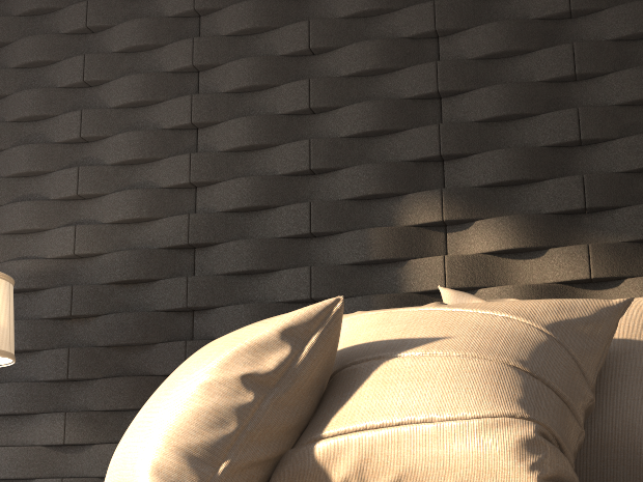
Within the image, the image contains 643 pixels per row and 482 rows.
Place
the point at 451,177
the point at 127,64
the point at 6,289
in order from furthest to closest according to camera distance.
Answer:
the point at 127,64, the point at 451,177, the point at 6,289

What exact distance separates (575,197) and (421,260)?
1.52ft

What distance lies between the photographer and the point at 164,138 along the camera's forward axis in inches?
118

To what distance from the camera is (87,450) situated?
2820 millimetres

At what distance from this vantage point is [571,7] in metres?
2.64

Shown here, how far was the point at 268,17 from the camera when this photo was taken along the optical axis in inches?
116

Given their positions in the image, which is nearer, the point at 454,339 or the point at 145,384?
the point at 454,339

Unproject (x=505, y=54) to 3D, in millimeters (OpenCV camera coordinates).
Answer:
(545, -551, 2689)

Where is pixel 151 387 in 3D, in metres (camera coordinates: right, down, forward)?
(-0.51, 0.44, 2.78)

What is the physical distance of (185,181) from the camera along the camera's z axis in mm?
2902

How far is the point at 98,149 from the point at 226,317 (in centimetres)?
77

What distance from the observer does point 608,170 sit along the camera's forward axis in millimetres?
2520

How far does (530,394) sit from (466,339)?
16 cm

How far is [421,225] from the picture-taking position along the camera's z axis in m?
2.65

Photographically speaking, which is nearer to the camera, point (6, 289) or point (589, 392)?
point (589, 392)

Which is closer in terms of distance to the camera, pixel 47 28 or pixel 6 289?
pixel 6 289

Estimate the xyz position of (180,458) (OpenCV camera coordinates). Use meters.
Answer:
(-0.22, 0.35, 1.46)

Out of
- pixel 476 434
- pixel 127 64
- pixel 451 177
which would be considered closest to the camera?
pixel 476 434

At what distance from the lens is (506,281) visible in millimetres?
2543

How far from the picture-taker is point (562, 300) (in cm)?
168

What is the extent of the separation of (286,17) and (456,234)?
3.02 ft

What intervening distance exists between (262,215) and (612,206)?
1040 millimetres

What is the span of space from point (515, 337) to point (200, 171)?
5.14 ft
